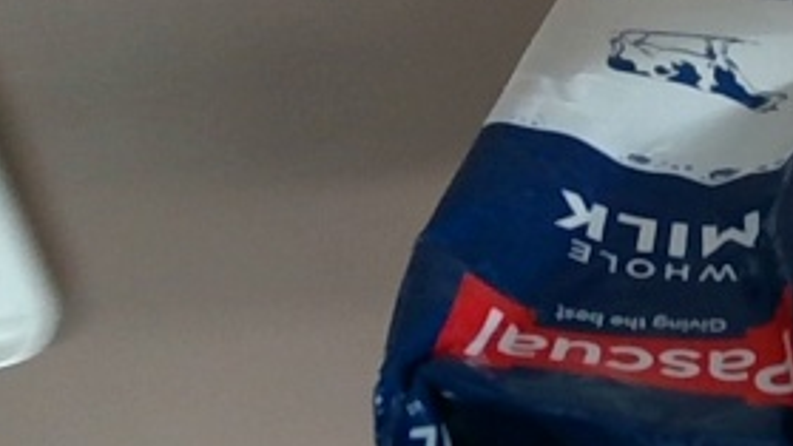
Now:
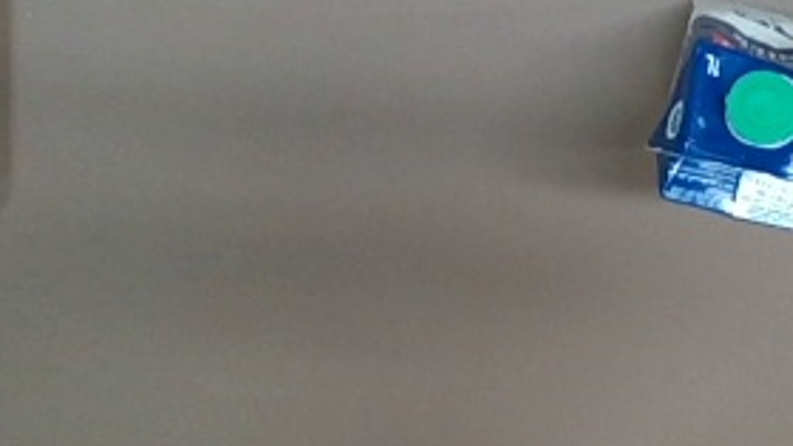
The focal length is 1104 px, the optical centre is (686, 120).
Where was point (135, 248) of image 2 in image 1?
[267, 330]
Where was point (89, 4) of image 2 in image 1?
[94, 39]
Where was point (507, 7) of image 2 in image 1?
out of view
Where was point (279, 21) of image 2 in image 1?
[375, 12]
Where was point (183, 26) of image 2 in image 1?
[238, 46]
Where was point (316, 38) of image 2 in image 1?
[435, 26]
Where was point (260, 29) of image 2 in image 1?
[349, 29]
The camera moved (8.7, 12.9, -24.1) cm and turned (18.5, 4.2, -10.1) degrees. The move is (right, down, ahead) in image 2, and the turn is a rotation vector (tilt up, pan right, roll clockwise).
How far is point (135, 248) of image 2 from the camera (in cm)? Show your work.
In image 1: (267, 330)
Lens distortion: small
Corrected for the turn = (267, 330) rotated by (-18.5, -4.2, 10.1) degrees = (46, 650)
Shift in y = 650 − 248 = 402 px
Pixels from centre = 650 − 120 = 530 px
Depth = (focal length × move down − pixels from centre × move ahead) ÷ shift = (1104 × 12.9 − 530 × (-24.1)) ÷ 402 = (14241.6 − (-12773)) ÷ 402 = 27014.6 ÷ 402 = 67.2 cm
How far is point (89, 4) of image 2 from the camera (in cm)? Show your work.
In image 1: (94, 39)
Lens distortion: small
Corrected for the turn = (94, 39) rotated by (-18.5, -4.2, 10.1) degrees = (-31, 286)
Shift in y = 286 − 4 = 282 px
Pixels from centre = 286 − 120 = 166 px
Depth = (focal length × move down − pixels from centre × move ahead) ÷ shift = (1104 × 12.9 − 166 × (-24.1)) ÷ 282 = (14241.6 − (-4000.6)) ÷ 282 = 18242.2 ÷ 282 = 64.7 cm
